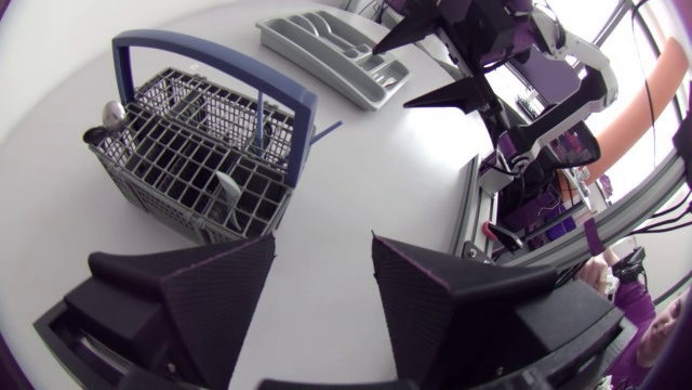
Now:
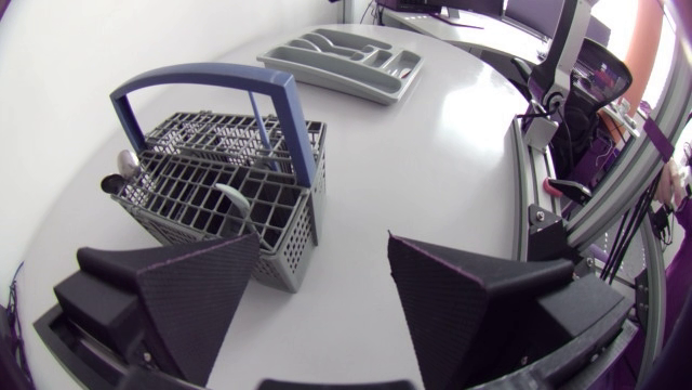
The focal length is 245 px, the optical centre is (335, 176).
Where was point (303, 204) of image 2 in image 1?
[286, 202]
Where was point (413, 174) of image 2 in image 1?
[372, 184]
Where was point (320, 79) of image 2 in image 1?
[310, 65]
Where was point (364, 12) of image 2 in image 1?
[368, 4]
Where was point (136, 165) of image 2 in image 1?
[122, 117]
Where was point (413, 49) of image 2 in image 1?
[404, 61]
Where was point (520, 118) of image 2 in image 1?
[481, 161]
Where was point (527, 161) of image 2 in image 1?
[474, 201]
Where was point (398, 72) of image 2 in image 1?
[383, 79]
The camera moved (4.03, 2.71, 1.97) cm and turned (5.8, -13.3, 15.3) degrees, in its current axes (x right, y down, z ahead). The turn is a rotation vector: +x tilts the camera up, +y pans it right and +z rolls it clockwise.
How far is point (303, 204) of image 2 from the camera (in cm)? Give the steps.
In image 1: (286, 202)
Lens distortion: small
Without the rotation = (286, 202) rotated by (-5.8, 13.3, -15.3) degrees = (354, 231)
Disparity in x = 354 - 303 = 51 px
Pixels from centre = 354 - 335 = 19 px
Depth = (focal length × move right - pixels from centre × move ahead) / disparity = (245 × 4.03 - 19 × 1.97) / 51 = (987.35 - 37.43) / 51 = 949.92 / 51 = 18.6 cm
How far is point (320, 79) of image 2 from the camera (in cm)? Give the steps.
In image 1: (310, 65)
Lens distortion: too large to triangulate
Depth ≈ 50.0 cm
